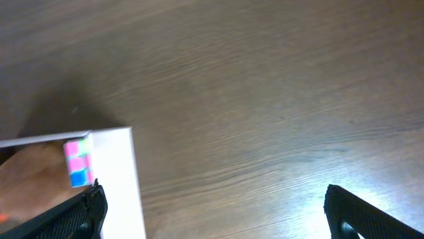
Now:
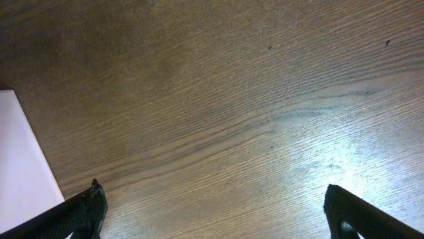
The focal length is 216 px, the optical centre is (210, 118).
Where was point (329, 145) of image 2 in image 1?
[319, 182]
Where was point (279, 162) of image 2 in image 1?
[286, 191]
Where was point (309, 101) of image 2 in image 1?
[305, 152]
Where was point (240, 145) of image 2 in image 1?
[260, 176]
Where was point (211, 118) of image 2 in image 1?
[243, 156]
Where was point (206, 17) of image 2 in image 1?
[246, 98]
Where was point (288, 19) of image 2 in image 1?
[293, 103]
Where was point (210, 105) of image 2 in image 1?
[244, 148]
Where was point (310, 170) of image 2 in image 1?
[307, 198]
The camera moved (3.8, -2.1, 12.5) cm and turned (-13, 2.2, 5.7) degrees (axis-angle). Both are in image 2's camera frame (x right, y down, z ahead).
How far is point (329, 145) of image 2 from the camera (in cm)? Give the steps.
Match in image 1: (319, 182)
Lens distortion: small
Corrected for the turn = (319, 182) rotated by (13, -2.2, -5.7) degrees = (308, 121)
Disparity in y = 121 − 145 = -24 px
Pixels from centre = 121 − 118 = 3 px
Depth = (focal length × move down − pixels from centre × move ahead) ÷ disparity = (216 × (-2.1) − 3 × 12.5) ÷ (-24) = (-453.6 − 37.5) ÷ (-24) = -491.1 ÷ (-24) = 20.5 cm
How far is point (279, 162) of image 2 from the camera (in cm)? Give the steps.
Match in image 1: (286, 191)
Lens distortion: small
Corrected for the turn = (286, 191) rotated by (13, -2.2, -5.7) degrees = (278, 132)
Disparity in y = 132 − 162 = -30 px
Pixels from centre = 132 − 118 = 14 px
Depth = (focal length × move down − pixels from centre × move ahead) ÷ disparity = (216 × (-2.1) − 14 × 12.5) ÷ (-30) = (-453.6 − 175) ÷ (-30) = -628.6 ÷ (-30) = 21.0 cm
